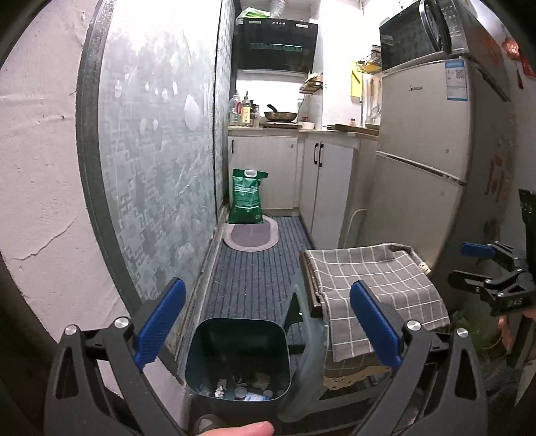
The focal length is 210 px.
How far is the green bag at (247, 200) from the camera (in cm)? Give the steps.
Actual size ≈ 42.7 cm
Endpoints: (245, 223), (250, 169)
Size in the image = sqrt((250 - 245)^2 + (223 - 169)^2) = 54 px
Depth = focal length * actual size / size in the image = 210 * 42.7 / 54 = 166.1 cm
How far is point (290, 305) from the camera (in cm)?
51.9
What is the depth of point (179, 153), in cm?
59.1
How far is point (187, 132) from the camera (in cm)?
64.0
